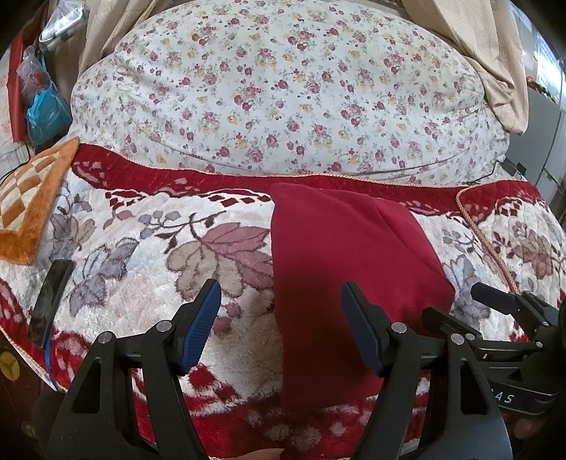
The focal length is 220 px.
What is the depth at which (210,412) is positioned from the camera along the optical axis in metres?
0.139

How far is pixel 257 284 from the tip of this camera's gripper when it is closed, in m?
0.113

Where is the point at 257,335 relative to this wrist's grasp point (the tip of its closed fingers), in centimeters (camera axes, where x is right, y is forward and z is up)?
(-2.2, 6.6, -6.7)

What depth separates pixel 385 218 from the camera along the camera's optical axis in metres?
0.232

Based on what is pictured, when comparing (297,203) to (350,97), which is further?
(350,97)

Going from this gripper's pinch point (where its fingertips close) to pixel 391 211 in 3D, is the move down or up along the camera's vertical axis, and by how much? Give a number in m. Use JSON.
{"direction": "up", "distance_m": 0.061}

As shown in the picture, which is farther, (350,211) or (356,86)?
(356,86)

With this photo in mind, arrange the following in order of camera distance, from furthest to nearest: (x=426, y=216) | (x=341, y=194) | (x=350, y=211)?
(x=426, y=216), (x=341, y=194), (x=350, y=211)

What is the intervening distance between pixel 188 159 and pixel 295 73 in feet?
1.095

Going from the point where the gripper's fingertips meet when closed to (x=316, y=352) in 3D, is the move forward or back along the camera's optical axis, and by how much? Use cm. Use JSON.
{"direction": "forward", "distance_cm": 2.0}

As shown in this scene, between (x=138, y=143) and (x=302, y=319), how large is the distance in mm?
565

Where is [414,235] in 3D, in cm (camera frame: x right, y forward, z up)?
(15.0, 21.2, -0.4)

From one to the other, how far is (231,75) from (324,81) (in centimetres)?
22.9

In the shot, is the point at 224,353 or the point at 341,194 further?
the point at 341,194

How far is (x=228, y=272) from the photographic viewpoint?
0.246 meters

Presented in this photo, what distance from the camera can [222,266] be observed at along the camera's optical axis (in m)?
0.252

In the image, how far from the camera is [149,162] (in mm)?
468

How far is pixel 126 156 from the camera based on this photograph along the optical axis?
1.498 feet

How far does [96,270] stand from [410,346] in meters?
0.346

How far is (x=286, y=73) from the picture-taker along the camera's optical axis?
0.420 metres

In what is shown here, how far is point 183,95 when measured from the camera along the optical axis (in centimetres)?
43.9

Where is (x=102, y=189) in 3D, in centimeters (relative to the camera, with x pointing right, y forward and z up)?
(-40.4, 36.6, 9.8)

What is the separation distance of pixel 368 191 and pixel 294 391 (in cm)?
43.4

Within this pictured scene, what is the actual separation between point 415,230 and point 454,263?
0.154m

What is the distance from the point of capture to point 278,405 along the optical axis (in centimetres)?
15.1

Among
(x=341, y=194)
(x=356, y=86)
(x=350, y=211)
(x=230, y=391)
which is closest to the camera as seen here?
(x=230, y=391)

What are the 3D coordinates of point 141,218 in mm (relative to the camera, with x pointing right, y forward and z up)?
(-223, 300, 22)
